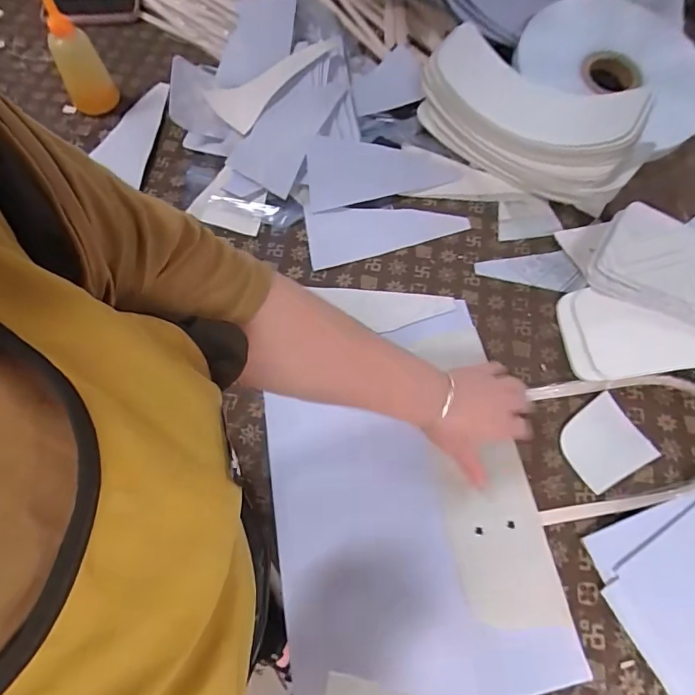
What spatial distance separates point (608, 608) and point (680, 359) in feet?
0.899

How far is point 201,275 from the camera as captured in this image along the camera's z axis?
0.265 metres

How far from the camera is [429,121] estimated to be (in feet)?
2.289

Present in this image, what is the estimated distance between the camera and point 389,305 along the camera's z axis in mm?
584

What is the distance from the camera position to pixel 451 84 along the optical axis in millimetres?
674

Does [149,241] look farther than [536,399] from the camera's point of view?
No

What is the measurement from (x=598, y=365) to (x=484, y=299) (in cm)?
15.8

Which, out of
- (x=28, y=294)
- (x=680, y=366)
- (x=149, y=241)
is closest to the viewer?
(x=28, y=294)

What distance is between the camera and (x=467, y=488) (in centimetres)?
48.0

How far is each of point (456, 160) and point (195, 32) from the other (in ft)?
1.643

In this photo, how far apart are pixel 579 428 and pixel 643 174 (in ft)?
1.355

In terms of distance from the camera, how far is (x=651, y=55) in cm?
70.9

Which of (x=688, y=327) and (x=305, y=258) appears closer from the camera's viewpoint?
(x=688, y=327)

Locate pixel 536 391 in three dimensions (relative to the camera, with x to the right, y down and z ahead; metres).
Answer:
(0.221, 0.052, 0.538)

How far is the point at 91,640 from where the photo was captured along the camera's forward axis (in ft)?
0.533

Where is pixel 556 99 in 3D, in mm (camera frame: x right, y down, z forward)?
(317, -376, 694)

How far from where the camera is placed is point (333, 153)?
672 mm

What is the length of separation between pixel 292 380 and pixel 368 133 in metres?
0.501

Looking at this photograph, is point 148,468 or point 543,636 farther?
point 543,636

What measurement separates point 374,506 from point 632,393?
0.336 metres

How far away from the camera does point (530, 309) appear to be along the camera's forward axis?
0.598m

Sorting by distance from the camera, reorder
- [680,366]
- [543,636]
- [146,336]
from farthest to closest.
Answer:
[680,366] > [543,636] > [146,336]

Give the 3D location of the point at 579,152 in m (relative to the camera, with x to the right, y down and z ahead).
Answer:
(0.309, -0.260, 0.612)
